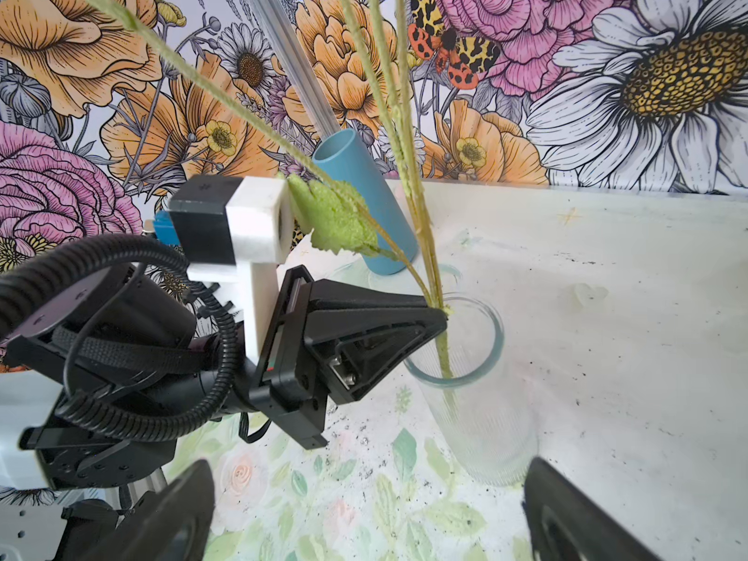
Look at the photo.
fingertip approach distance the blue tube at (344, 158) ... 38.0 centimeters
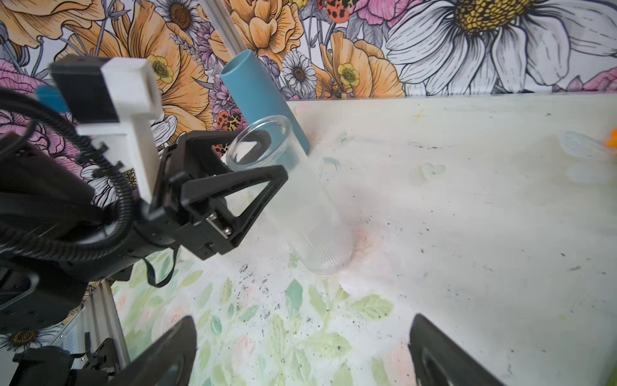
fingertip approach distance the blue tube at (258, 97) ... 36.5 centimeters
